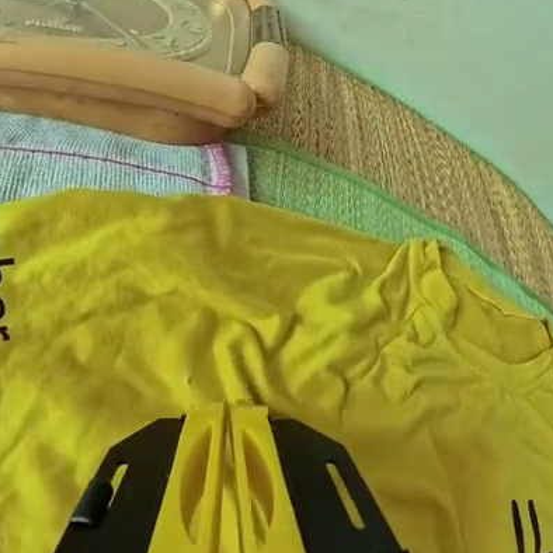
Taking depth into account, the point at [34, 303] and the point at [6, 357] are 3.3 cm apart.
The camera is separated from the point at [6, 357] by 17.1 cm.
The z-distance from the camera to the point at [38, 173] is 22.2 cm.
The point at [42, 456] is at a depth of 15.5 cm.
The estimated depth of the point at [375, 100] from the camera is 59.0 cm.
